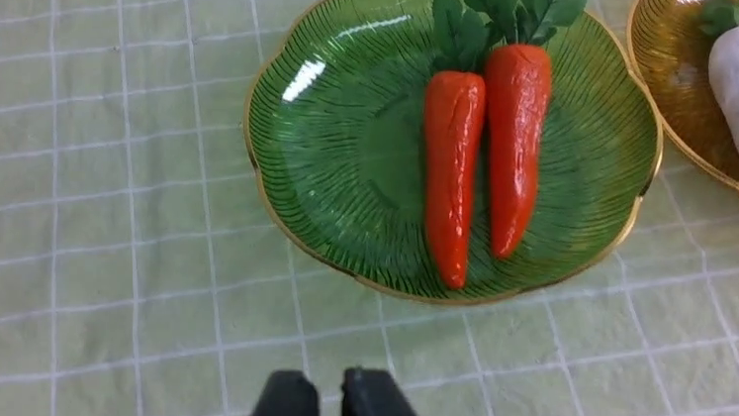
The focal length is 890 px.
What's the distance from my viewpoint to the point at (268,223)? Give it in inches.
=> about 21.7 inches
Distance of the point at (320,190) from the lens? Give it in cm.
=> about 55.7 centimetres
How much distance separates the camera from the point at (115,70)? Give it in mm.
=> about 608 millimetres
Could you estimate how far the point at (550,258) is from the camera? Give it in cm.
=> about 52.7 centimetres
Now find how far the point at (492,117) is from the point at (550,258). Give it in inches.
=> about 3.7 inches
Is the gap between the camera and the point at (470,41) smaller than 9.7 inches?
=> no
